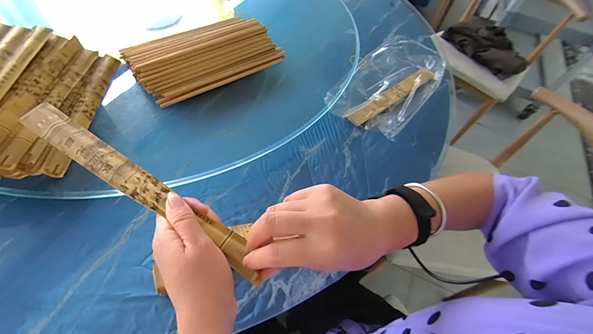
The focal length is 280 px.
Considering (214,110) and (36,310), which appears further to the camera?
(214,110)

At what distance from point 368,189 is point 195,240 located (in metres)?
0.32

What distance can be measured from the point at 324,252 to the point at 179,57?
47.4 centimetres

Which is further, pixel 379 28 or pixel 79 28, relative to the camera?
pixel 79 28

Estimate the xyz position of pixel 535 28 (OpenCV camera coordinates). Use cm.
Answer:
(143.9, -83.4, 169.5)

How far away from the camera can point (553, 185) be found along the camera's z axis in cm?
143.4

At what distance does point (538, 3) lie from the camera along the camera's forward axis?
1419 millimetres

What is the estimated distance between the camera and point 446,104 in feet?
2.11

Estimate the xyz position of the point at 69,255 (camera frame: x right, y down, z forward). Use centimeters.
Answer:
(-30.5, 11.8, 37.9)

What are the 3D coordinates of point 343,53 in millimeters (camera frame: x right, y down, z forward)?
(112, -268, 668)

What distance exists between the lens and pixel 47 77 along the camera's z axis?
1.443 ft

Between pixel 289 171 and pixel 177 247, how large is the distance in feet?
0.92

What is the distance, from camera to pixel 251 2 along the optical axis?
0.69 meters

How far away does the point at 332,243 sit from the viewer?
21.1cm

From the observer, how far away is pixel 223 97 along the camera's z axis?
556mm

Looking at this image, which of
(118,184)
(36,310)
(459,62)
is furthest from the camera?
(459,62)

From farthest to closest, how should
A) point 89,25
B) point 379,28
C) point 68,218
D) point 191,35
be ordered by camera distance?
point 89,25 → point 379,28 → point 191,35 → point 68,218

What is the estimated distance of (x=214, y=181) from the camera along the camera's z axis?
17.91 inches

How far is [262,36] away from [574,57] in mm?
2323

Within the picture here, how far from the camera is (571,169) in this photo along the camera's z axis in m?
1.45

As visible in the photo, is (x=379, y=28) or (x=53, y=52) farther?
(x=379, y=28)

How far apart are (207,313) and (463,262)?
734 millimetres

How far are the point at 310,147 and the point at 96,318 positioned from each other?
38.7 cm
